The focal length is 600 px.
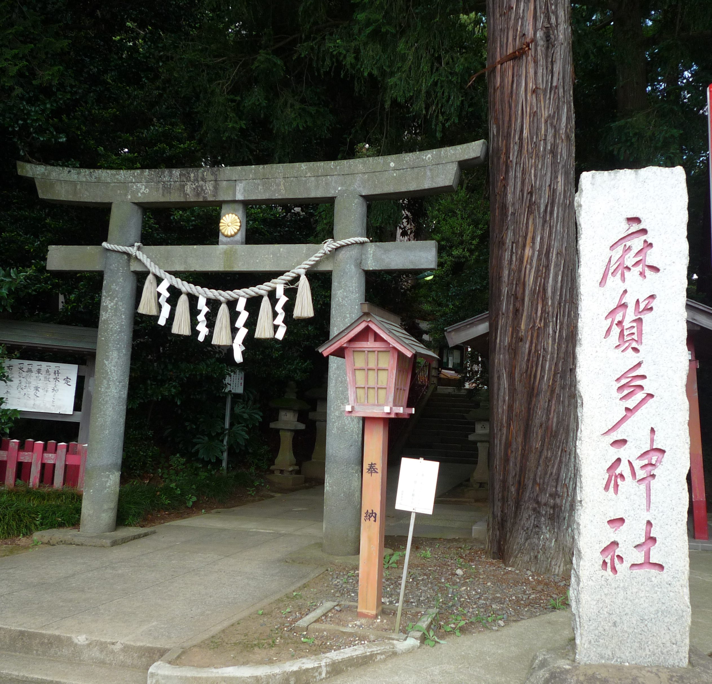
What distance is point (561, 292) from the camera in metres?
5.68

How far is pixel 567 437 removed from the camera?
18.3 feet

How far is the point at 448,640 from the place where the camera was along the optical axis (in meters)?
3.97

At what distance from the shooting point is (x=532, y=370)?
5.65m

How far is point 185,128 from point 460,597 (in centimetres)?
887

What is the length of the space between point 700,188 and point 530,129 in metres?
6.30

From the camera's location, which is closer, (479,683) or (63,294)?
(479,683)

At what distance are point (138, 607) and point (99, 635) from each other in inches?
22.0

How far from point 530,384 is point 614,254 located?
2345mm

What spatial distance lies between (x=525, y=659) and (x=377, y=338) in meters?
2.28

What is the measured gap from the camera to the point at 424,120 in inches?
397

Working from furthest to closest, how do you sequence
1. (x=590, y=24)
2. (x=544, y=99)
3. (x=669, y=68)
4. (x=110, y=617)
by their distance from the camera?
(x=590, y=24)
(x=669, y=68)
(x=544, y=99)
(x=110, y=617)

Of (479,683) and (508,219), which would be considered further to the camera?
(508,219)

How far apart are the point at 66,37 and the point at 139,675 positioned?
9.70 m

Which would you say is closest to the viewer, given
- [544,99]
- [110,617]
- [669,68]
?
[110,617]

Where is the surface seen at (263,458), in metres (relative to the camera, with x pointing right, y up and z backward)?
(-1.85, -2.34, -11.96)

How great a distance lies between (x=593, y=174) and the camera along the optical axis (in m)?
3.60

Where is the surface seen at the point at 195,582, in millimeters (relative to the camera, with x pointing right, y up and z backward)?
(-1385, -2074, -5141)

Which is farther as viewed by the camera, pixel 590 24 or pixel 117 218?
pixel 590 24

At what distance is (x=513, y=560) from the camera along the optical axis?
5.64m

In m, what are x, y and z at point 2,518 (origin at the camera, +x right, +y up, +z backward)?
(-3.95, -1.97, -6.66)

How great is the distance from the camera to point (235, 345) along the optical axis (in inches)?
237

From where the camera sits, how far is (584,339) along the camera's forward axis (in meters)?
3.45
